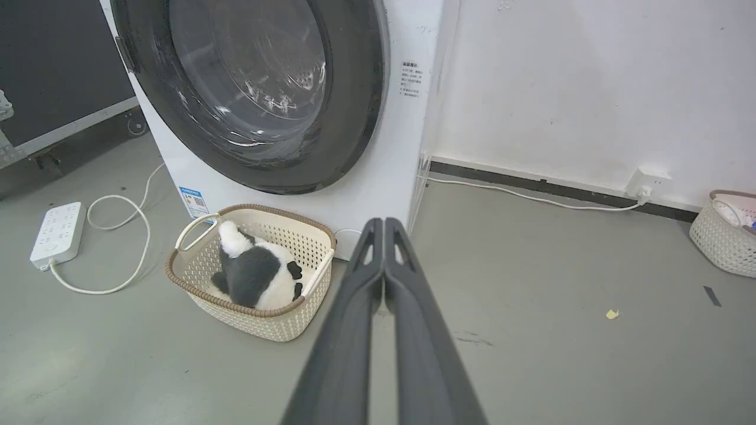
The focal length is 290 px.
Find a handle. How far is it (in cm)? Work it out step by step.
Pixel: (329, 254)
Endpoints: (303, 296), (333, 250)
Apparent size = sqrt((333 - 303)^2 + (296 - 250)^2) = 55 px
Real size ≈ 10.1 cm
Depth = focal length * real size / apparent size = 290 * 10.1 / 55 = 53.3 cm
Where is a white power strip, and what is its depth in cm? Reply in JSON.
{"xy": [59, 236], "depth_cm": 73.1}
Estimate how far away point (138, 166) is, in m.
1.06
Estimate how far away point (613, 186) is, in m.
0.94
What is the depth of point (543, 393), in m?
0.53
